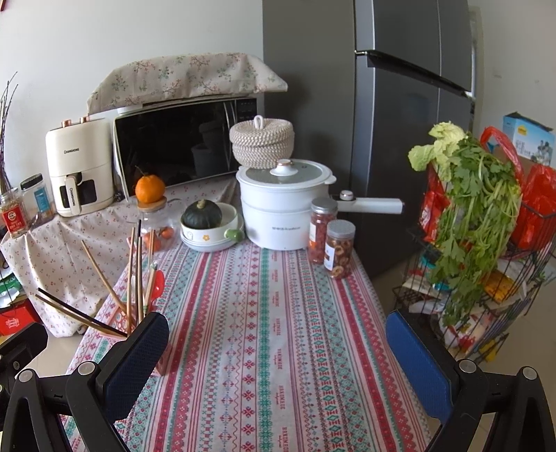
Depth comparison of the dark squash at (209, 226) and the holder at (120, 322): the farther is the dark squash.
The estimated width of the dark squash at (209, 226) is 10.5 centimetres.
